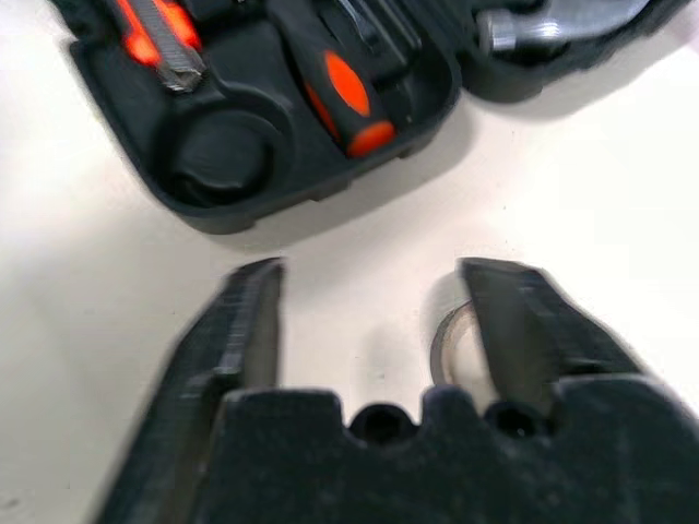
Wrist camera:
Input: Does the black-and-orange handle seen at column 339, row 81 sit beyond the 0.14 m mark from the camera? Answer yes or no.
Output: yes
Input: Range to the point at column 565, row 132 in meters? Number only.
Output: 0.201
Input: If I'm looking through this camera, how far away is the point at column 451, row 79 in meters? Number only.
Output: 0.182
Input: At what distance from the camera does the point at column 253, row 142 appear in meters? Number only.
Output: 0.175
